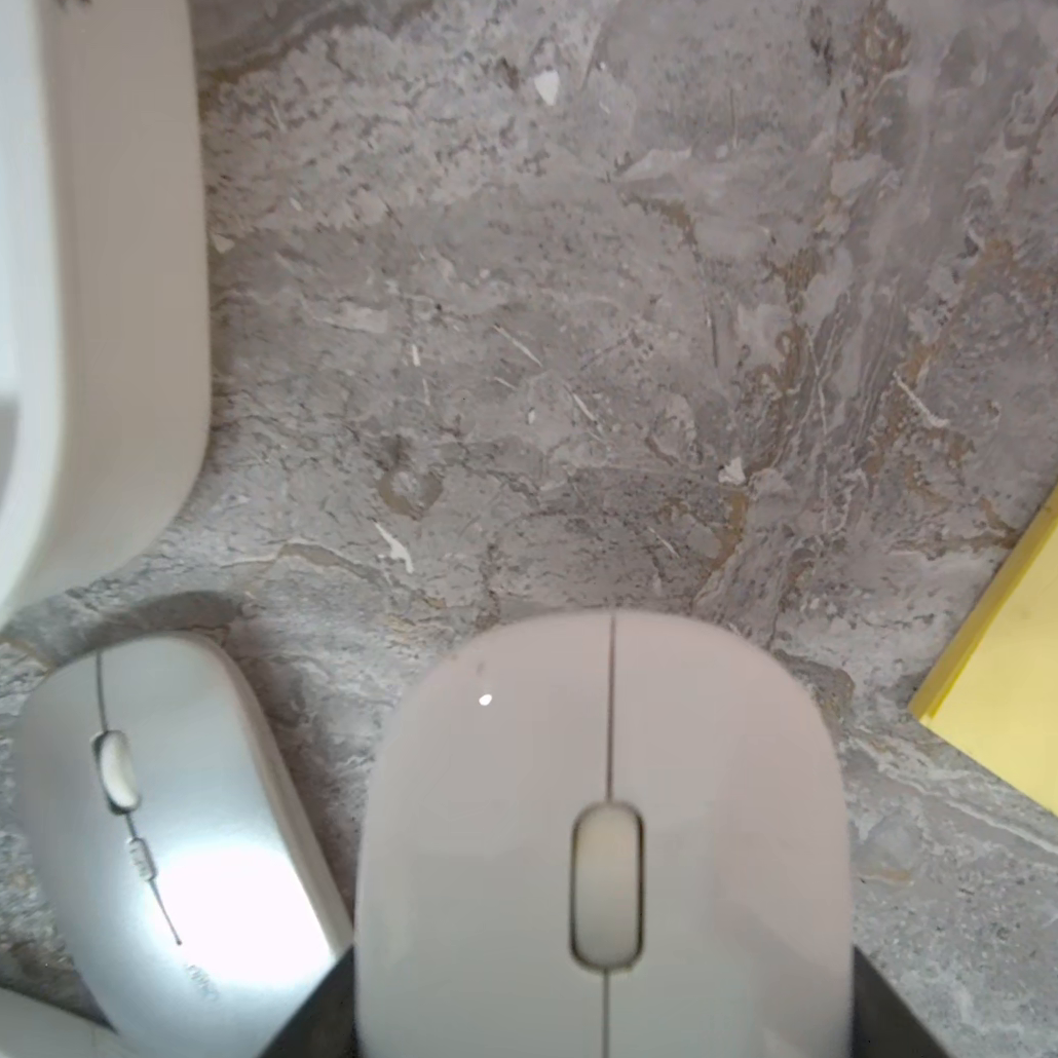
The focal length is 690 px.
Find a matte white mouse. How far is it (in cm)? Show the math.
Location: (603, 956)
Edges: (357, 911), (849, 911)
Apparent span = 849 − 357 = 492 px
Physical span ≈ 5.4 cm
Distance from the camera = focal length × physical span ÷ apparent span = 690 × 5.4 ÷ 492 = 7.6 cm
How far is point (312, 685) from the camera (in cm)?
16.7
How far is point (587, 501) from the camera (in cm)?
16.1
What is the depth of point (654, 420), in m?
0.159
